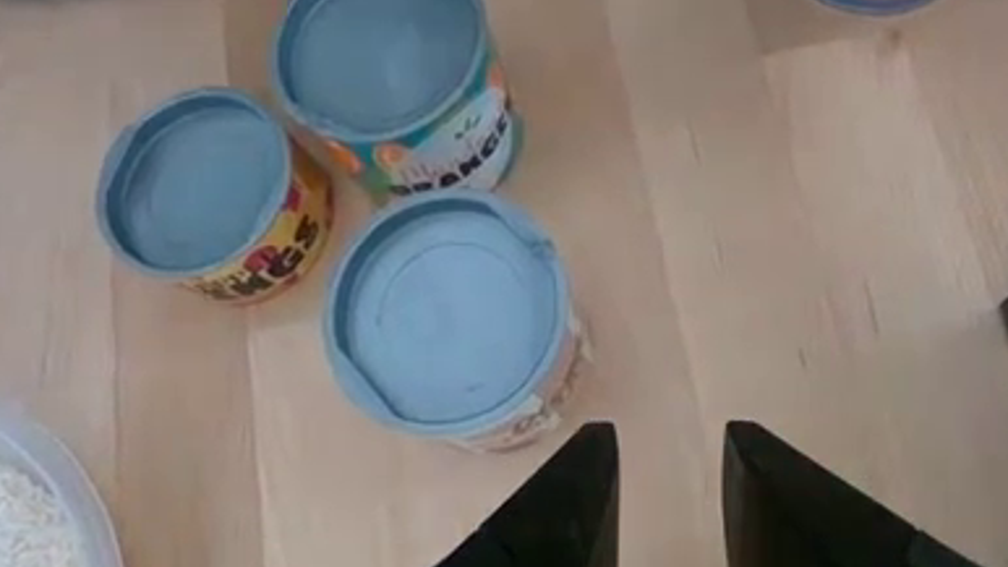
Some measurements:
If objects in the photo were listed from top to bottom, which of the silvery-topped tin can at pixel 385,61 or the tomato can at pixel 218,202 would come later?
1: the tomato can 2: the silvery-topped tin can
1
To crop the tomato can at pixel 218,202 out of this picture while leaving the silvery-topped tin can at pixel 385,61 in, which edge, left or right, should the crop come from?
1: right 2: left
2
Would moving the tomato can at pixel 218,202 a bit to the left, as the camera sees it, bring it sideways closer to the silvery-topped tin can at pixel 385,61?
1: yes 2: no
2
